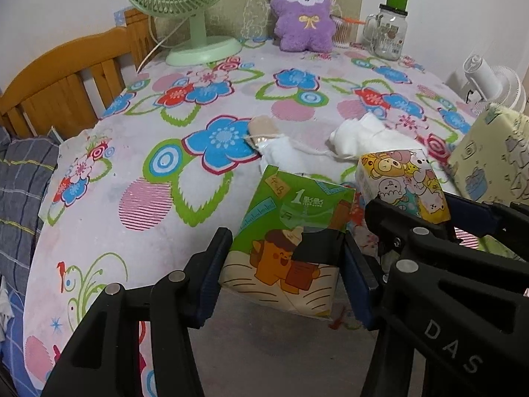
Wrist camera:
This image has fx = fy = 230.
The vector from the green pack located at x=280, y=263 to the purple plush toy located at x=305, y=25 has a length of 472 millimeters.
Between the purple plush toy and the green pack, the one lying at greater depth is the purple plush toy.
The green pack measures 47 millimeters across.
